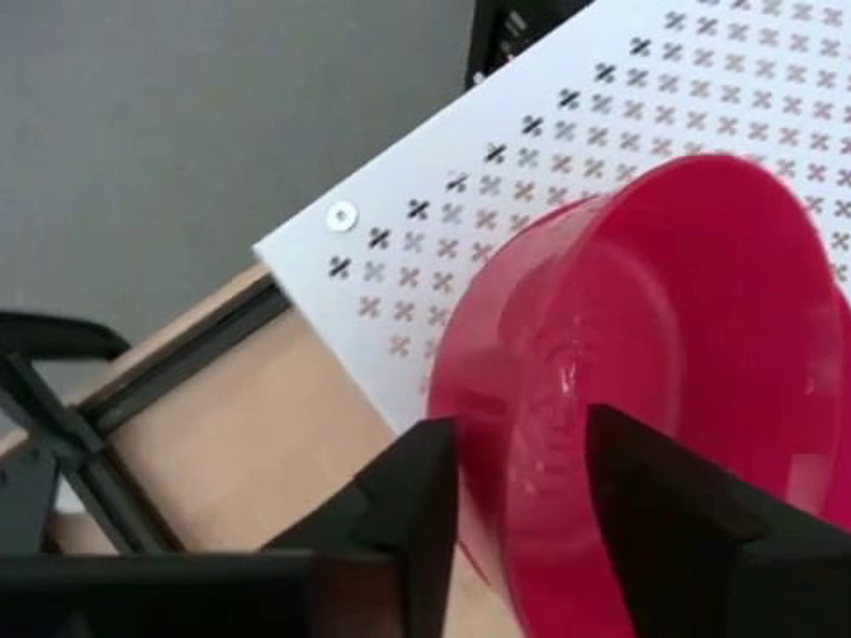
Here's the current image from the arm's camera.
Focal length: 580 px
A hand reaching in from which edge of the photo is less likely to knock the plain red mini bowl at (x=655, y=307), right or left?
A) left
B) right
A
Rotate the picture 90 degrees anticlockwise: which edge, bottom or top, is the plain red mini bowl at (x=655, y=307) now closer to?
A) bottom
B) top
B
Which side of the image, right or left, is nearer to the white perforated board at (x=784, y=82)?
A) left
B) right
B
